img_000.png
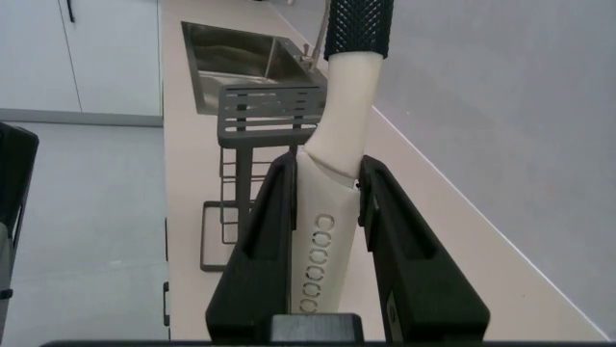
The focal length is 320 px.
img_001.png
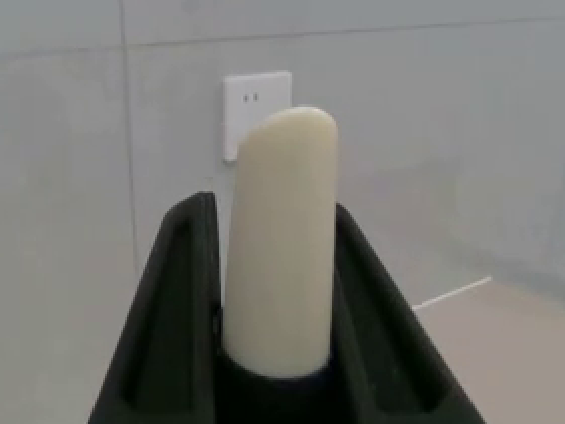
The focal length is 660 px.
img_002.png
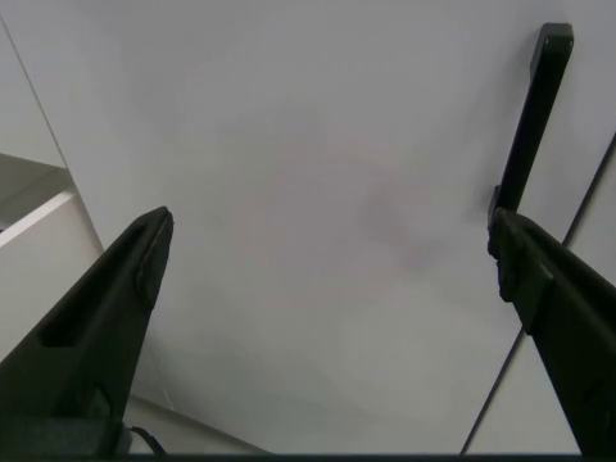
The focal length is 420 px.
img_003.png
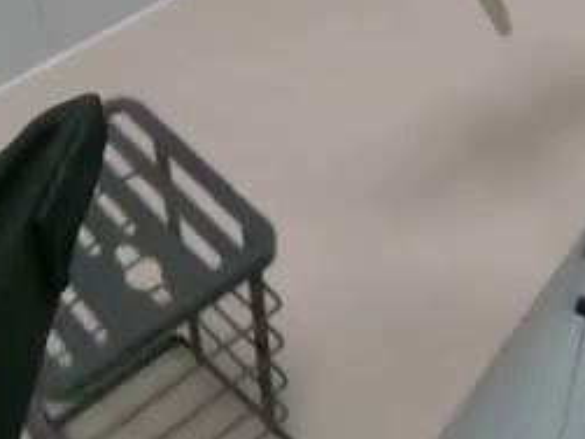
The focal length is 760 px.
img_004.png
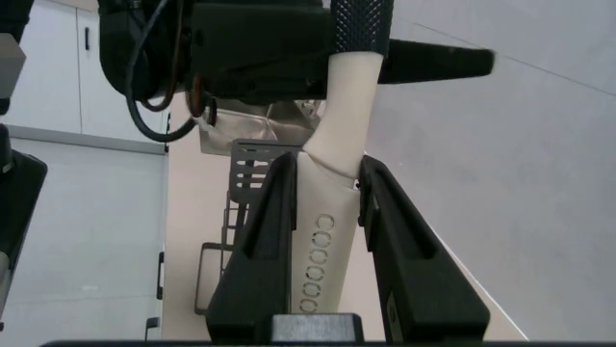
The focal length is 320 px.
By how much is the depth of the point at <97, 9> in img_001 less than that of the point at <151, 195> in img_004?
1069 millimeters
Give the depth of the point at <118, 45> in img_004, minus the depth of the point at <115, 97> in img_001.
-268 millimeters
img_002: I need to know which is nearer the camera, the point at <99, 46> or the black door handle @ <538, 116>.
The black door handle @ <538, 116>
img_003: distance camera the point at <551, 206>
Roughly 631 millimeters
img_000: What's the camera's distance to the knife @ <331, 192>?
Roughly 114 millimeters
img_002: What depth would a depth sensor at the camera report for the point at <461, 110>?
Roughly 220 millimeters
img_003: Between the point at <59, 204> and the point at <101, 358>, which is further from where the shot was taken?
The point at <101, 358>
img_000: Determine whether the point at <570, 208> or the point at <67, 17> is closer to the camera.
The point at <570, 208>
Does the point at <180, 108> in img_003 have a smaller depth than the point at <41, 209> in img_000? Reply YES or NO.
YES
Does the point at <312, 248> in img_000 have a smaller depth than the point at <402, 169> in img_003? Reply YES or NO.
YES
